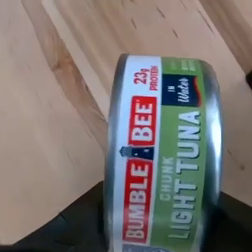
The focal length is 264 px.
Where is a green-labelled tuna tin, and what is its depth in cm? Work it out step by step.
Position in the image: (164, 158)
Edges: (106, 154), (221, 161)
Apparent size = sqrt((221 - 106)**2 + (161 - 154)**2) = 115 px
Physical size ~ 3.4 cm
Depth = focal length * physical size / apparent size = 264 * 3.4 / 115 = 7.8 cm
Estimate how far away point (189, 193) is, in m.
0.076
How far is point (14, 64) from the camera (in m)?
0.172
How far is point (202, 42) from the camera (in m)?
0.164
